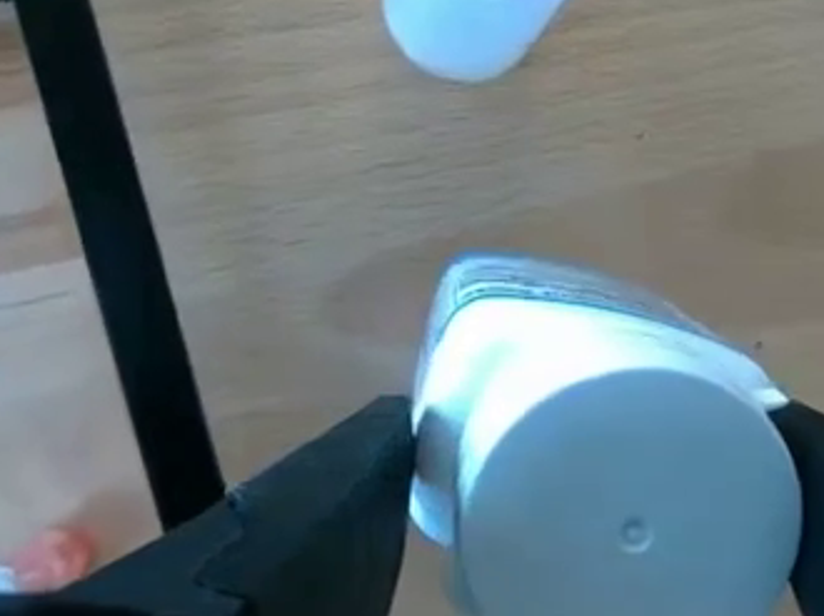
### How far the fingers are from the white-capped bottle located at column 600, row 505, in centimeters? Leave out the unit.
2.9

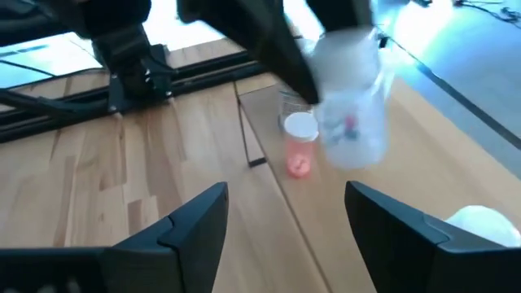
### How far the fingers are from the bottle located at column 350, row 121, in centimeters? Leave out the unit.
5.2

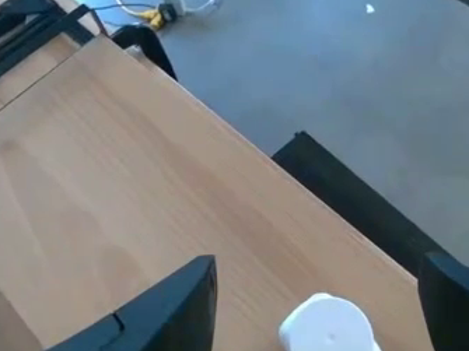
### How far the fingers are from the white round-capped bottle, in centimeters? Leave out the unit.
10.9

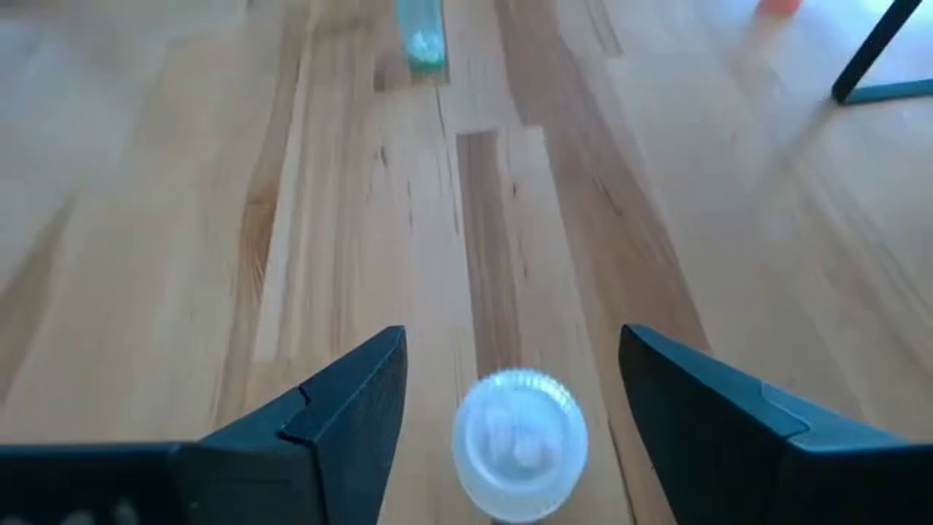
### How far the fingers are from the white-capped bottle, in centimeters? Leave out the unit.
2.2

